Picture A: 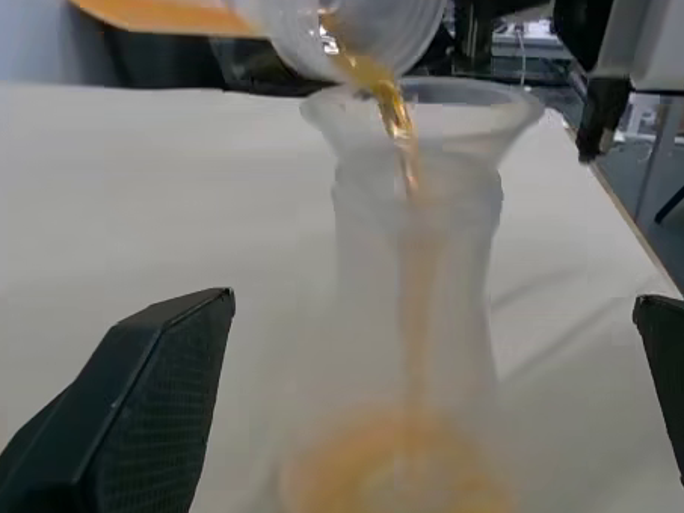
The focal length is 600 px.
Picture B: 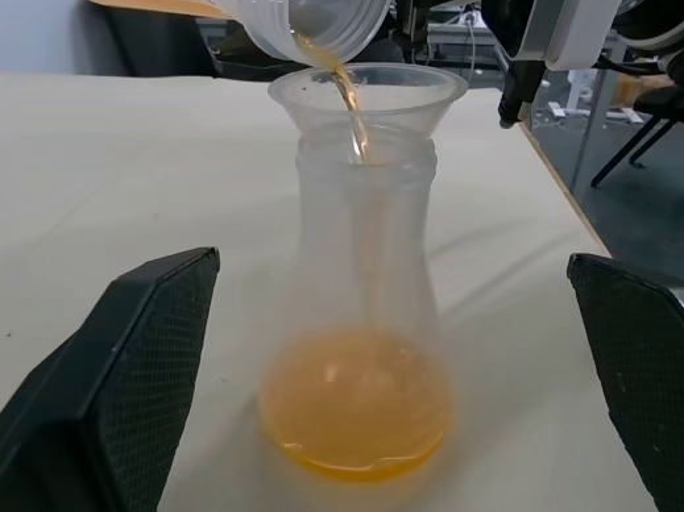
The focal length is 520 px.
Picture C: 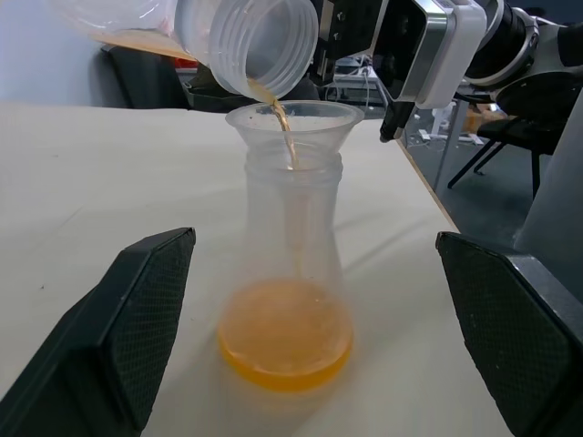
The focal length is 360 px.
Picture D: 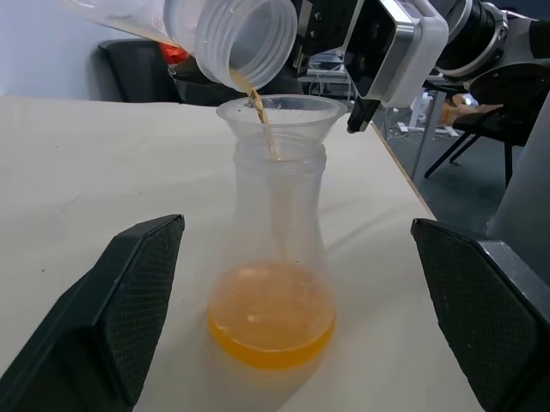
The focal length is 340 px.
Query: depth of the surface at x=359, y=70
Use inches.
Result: Looks like 7.4 inches.
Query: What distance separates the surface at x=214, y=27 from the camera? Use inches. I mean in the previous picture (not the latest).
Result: Looks like 5.6 inches.
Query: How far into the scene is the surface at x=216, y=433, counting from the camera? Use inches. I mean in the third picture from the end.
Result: Somewhere near 8.3 inches.
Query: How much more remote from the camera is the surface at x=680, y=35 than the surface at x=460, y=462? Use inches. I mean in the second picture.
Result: The surface at x=680, y=35 sits 2.9 inches further back.
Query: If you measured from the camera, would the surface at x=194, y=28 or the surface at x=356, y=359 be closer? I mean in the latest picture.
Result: The surface at x=194, y=28, I think.
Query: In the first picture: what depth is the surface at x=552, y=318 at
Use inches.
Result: 12.0 inches from the camera.
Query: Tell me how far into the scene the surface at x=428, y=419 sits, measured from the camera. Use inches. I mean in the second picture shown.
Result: That's 8.4 inches.
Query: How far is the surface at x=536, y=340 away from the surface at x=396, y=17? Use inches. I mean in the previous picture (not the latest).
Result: Just about 6.2 inches.
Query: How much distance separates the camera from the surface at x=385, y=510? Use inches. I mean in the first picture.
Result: Roughly 7.9 inches from the viewpoint.
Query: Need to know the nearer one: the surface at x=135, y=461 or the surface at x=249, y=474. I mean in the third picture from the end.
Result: I'd say the surface at x=135, y=461.
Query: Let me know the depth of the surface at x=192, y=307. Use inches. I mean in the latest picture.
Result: Looks like 8.8 inches.
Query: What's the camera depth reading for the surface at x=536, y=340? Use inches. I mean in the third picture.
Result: It's roughly 2.5 inches from the lens.
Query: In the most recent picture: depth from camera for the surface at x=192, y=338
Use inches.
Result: About 8.0 inches from the camera.
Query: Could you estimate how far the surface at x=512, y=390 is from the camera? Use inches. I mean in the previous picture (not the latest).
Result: I'd estimate 2.7 inches.
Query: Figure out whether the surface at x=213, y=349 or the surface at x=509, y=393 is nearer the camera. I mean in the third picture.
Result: Pretty sure it's the surface at x=509, y=393.
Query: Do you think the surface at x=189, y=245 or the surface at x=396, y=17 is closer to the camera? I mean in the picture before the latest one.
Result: Closer: the surface at x=189, y=245
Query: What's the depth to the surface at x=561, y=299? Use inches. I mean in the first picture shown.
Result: It's about 12.7 inches away.
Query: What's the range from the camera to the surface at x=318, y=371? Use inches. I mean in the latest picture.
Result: About 7.5 inches.
